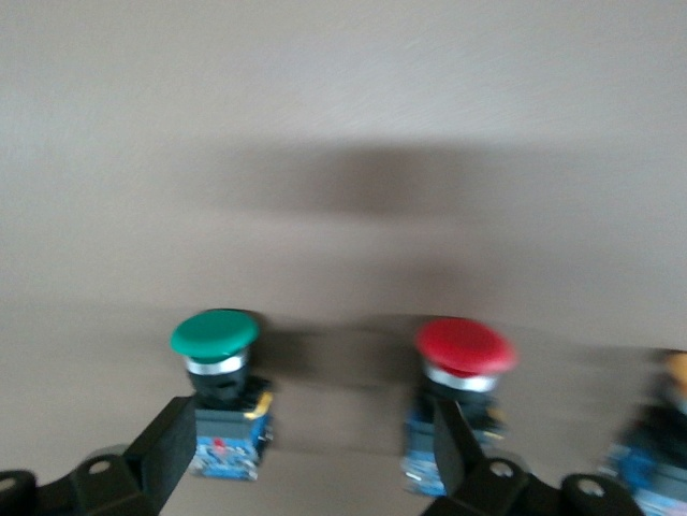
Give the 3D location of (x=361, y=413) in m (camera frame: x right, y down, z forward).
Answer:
(0.008, 0.078, 0.211)

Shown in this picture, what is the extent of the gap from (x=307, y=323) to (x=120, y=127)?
0.12 m

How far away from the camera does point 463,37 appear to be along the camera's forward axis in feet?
0.53

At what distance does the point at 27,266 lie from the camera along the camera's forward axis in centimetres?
21.4

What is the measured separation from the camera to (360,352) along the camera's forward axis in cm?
20.2

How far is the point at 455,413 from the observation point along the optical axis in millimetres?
135

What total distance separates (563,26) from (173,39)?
157mm

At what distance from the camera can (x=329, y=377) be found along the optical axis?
0.21m

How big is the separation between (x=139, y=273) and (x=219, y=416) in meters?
0.08

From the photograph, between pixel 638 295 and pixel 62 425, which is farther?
pixel 62 425

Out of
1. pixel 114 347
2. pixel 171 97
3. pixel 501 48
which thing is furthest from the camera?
pixel 114 347

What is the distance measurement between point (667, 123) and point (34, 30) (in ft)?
0.88

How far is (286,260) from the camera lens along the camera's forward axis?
0.20 meters

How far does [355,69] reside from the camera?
0.555ft

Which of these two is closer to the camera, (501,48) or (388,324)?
(501,48)

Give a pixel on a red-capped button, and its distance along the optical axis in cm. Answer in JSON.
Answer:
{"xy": [465, 345], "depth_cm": 16.9}

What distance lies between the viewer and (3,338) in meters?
0.23

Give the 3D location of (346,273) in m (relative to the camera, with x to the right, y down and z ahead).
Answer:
(0.000, 0.006, 0.193)
